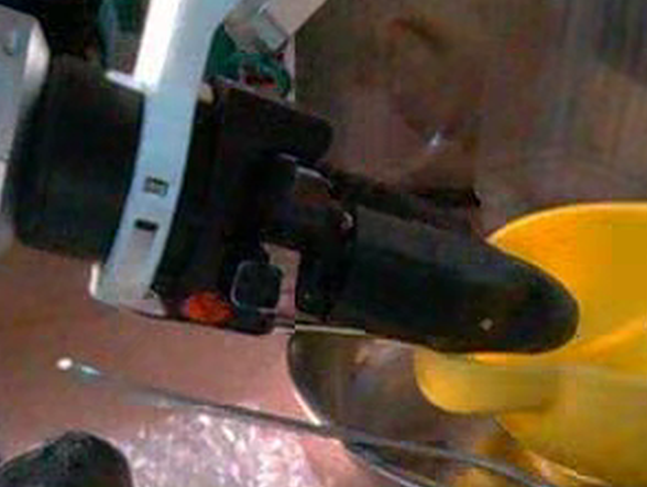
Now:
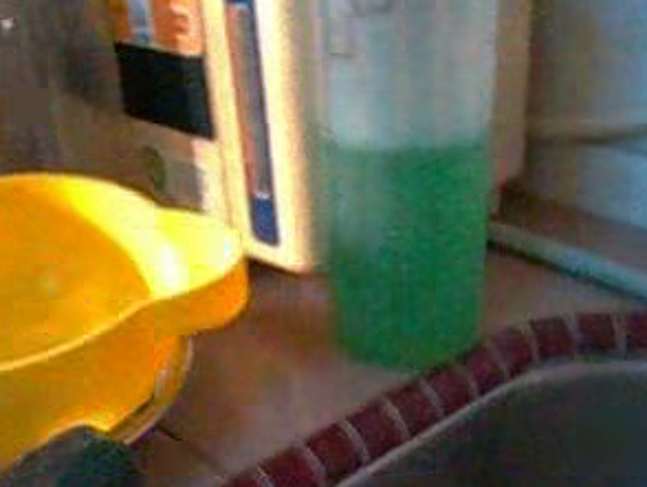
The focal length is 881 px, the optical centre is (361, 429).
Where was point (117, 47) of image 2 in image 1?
out of view
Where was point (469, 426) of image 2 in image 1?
out of view
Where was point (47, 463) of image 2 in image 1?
on the gripper
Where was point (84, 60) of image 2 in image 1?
out of view
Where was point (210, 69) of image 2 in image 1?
out of view
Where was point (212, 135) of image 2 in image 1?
out of view
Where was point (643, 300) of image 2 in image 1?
out of view
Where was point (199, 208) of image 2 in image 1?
out of view
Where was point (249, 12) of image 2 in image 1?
out of view
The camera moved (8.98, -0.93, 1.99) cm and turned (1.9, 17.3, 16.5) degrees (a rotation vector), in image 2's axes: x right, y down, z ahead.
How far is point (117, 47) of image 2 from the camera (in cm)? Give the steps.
Match in image 1: out of view, so can't triangulate
Depth: about 38.2 cm
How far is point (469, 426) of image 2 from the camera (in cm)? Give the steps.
Match in image 1: out of view, so can't triangulate
Depth: about 33.5 cm
